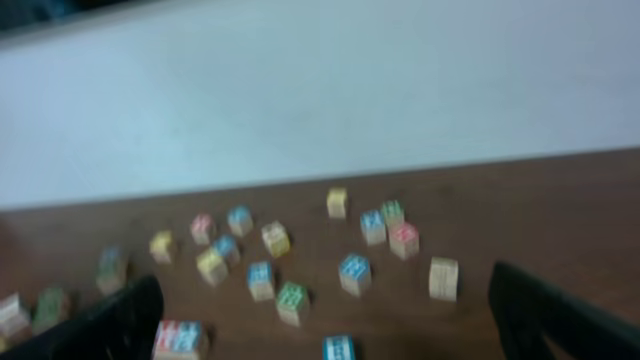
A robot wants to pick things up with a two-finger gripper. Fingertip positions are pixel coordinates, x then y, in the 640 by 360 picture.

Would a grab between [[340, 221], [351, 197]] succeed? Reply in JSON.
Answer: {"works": true}

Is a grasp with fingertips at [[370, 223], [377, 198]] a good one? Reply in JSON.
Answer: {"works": false, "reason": "misses"}

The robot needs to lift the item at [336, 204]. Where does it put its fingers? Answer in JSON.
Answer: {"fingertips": [[326, 208], [353, 209]]}

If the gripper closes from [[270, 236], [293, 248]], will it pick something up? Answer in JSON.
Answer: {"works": true}

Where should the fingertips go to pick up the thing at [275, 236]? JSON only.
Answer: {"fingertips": [[261, 251], [293, 238]]}

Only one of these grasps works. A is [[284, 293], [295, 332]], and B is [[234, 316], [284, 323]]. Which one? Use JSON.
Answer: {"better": "A", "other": "finger_hits_object"}

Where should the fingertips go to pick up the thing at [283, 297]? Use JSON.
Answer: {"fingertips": [[271, 330], [319, 292]]}

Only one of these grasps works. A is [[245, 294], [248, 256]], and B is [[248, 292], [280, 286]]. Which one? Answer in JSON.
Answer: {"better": "B", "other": "slips"}

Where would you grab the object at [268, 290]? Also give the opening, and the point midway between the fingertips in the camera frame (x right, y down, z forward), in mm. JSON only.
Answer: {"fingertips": [[245, 289], [283, 282]], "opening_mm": 55, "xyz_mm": [-72, 148, 447]}

